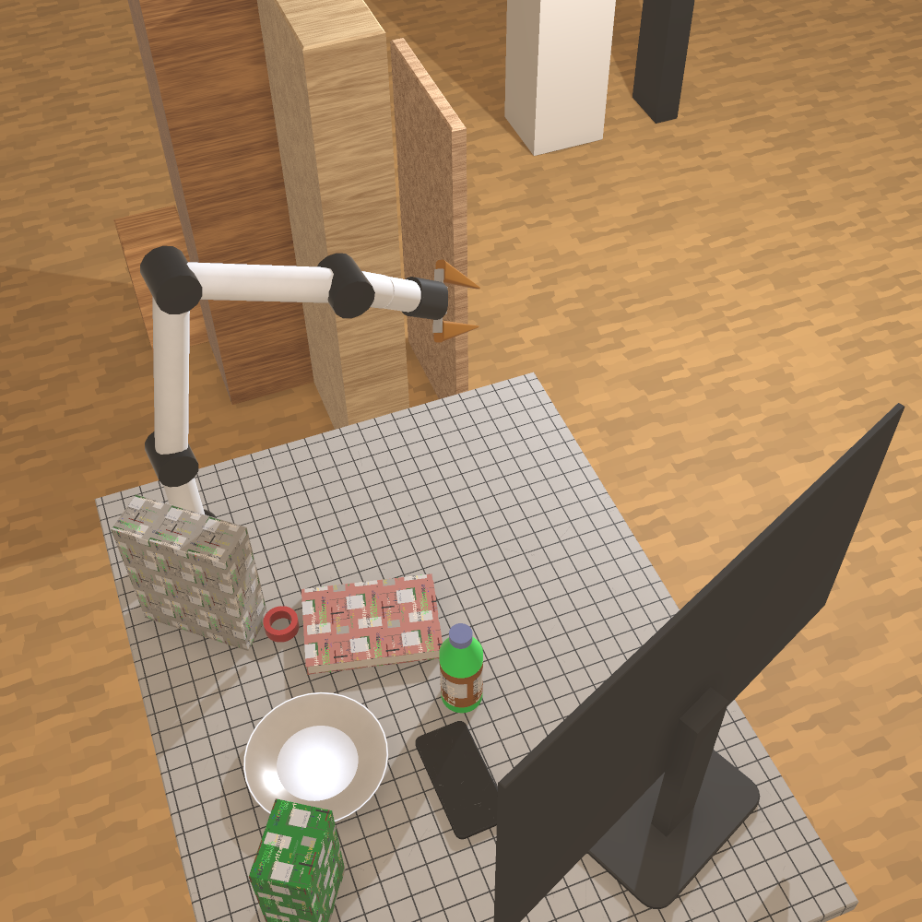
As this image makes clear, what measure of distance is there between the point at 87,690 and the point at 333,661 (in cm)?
120.3

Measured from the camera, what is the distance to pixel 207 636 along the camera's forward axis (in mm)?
1657

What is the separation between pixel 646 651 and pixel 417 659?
647 mm

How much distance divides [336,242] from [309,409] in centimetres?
79.8

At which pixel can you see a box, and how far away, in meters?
[192, 571], 1.531 meters

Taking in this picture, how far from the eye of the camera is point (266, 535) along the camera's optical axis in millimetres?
1780

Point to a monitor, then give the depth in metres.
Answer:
(677, 715), 1.250 metres

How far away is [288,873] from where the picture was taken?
4.144 ft

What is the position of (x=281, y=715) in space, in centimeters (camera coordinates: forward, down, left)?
(156.2, 33.9, 24.0)

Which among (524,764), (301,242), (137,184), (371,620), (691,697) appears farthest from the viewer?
(137,184)

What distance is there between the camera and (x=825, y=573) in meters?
1.406

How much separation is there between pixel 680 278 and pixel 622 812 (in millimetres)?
2399

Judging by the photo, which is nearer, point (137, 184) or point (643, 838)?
point (643, 838)

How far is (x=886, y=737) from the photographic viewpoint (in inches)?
98.33

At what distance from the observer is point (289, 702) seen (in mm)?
1569

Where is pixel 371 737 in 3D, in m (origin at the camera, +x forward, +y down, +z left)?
(1.542, 0.364, 0.119)

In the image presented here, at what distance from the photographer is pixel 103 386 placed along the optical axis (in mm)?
3208

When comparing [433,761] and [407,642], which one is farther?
[407,642]

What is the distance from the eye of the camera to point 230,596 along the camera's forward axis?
154.3 centimetres
